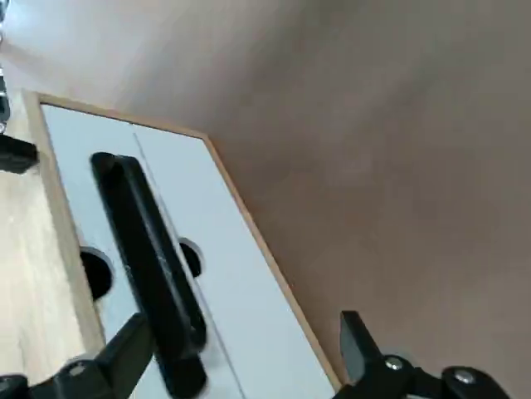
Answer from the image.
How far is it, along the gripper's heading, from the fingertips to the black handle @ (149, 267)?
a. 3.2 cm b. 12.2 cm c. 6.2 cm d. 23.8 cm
c

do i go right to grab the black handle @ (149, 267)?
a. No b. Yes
a

